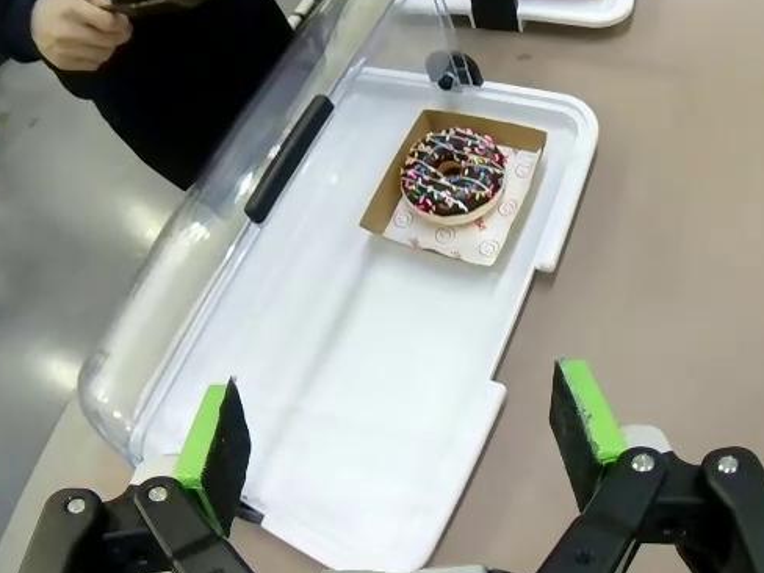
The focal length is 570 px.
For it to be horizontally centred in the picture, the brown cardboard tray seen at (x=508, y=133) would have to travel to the left.
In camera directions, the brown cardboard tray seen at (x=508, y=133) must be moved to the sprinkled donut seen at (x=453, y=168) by 5 centimetres left, 3 centimetres down and 0 centimetres back.
